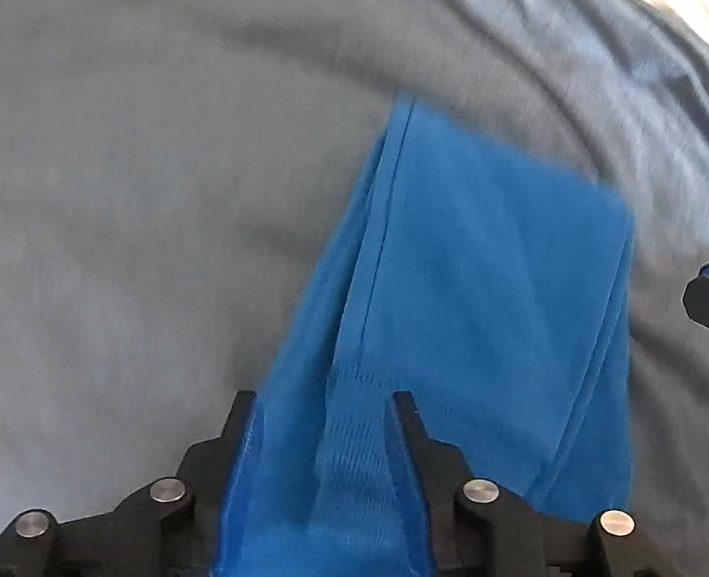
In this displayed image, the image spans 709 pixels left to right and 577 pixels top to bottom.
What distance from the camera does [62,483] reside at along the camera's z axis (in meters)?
0.135

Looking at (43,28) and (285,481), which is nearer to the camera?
(285,481)

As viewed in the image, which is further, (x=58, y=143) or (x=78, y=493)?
(x=58, y=143)

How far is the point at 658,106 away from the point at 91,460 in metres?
0.422

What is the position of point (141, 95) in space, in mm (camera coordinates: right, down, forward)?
(-111, -102, 211)

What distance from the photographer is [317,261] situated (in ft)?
0.633

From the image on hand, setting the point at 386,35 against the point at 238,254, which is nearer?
the point at 238,254

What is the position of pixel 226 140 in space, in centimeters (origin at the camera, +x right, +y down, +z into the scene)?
(-6.1, -7.1, 20.9)

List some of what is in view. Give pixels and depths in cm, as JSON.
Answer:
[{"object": "grey bedcover", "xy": [44, 169], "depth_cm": 18.3}]

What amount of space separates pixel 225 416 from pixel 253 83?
0.170m

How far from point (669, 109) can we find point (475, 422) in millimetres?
314

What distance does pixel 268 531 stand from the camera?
0.474 feet

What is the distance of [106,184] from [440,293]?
15.6 cm

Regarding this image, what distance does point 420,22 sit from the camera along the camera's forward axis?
0.881 ft

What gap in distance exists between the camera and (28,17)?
225 mm

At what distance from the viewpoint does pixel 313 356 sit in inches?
6.64

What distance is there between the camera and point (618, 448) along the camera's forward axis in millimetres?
164

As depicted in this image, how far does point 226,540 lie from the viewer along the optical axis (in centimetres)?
7.1
